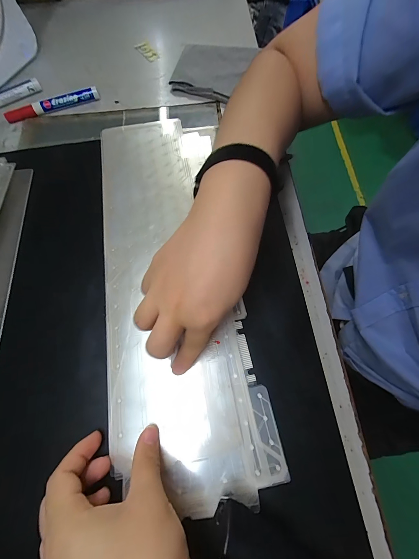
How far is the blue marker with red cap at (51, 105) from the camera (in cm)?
37.4
